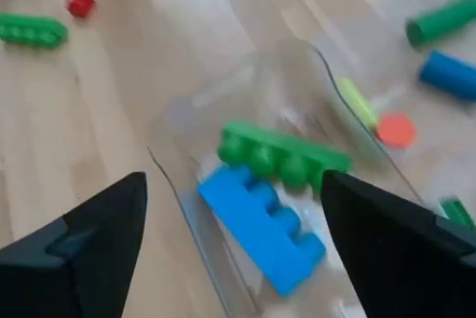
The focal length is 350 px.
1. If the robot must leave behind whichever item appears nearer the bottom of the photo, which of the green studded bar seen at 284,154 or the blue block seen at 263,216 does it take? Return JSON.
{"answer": "the green studded bar"}
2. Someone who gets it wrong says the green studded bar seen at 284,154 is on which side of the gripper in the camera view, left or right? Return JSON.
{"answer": "left"}
